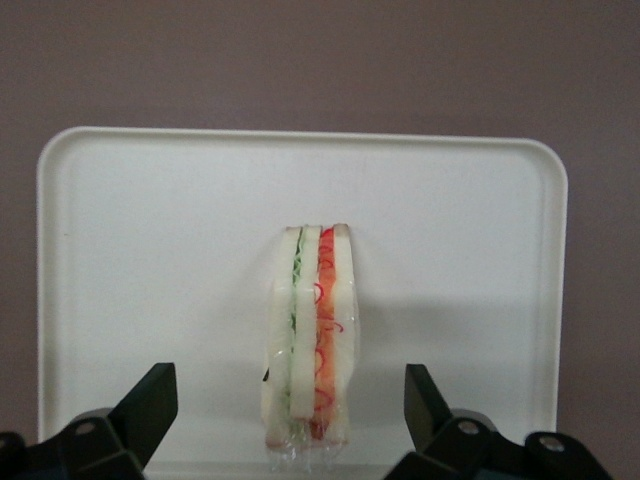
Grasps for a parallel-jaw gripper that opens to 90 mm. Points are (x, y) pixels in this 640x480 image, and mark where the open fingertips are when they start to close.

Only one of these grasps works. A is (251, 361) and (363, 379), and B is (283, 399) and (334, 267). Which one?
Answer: A

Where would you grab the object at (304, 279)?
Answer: [[254, 331], [372, 337]]

